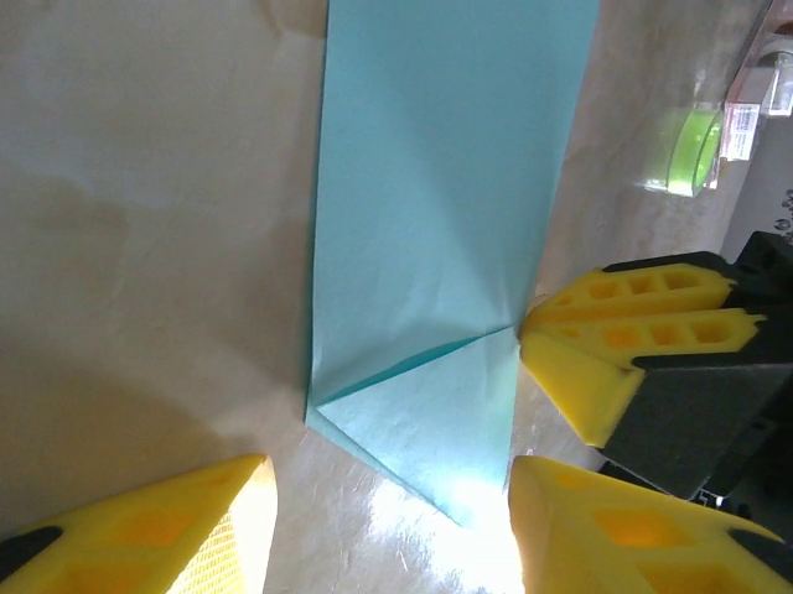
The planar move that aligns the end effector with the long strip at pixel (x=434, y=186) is 0.009 m right and 0.047 m up.
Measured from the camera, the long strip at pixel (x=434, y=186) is 0.109 m away.
